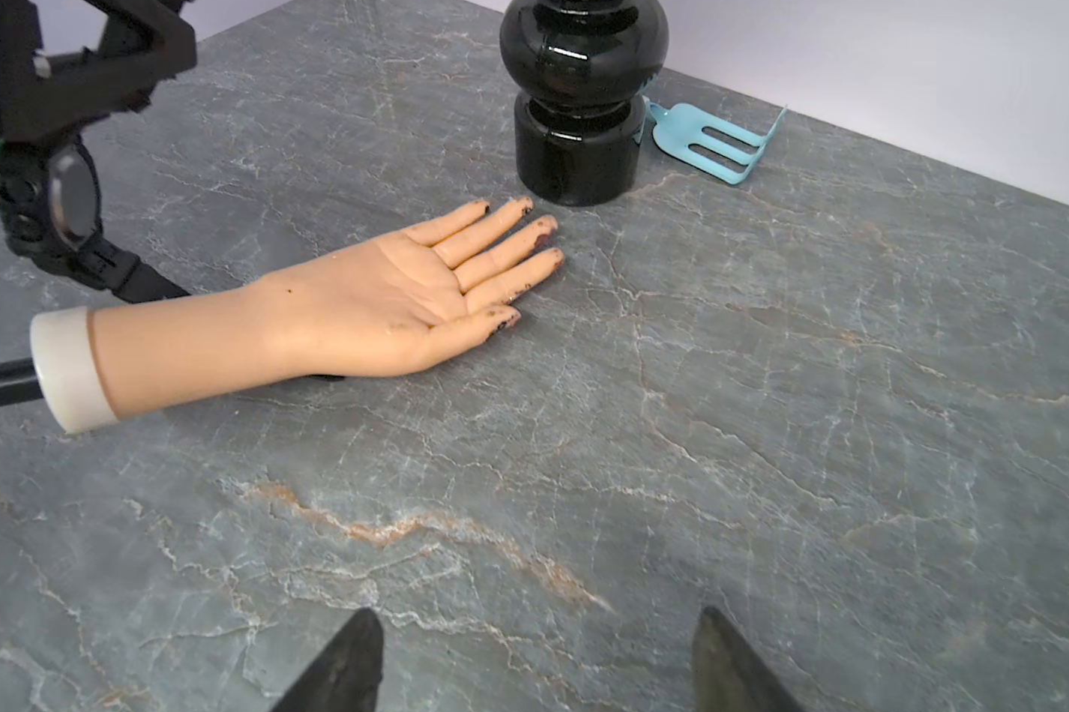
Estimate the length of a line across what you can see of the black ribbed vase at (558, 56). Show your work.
Real size ≈ 9.6 cm
Endpoints: (501, 53), (662, 64)
Size in pixels = sqrt((662 - 501)^2 + (64 - 53)^2) = 161 px
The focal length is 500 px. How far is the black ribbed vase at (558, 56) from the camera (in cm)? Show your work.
Distance from the camera = focal length * real size / size in pixels = 500 * 9.6 / 161 = 29.8 cm
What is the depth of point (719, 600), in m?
0.212
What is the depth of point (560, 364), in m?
0.281
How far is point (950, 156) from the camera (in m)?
0.379
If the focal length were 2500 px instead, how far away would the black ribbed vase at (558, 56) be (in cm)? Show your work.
Distance from the camera = focal length * real size / size in pixels = 2500 * 9.6 / 161 = 149.1 cm
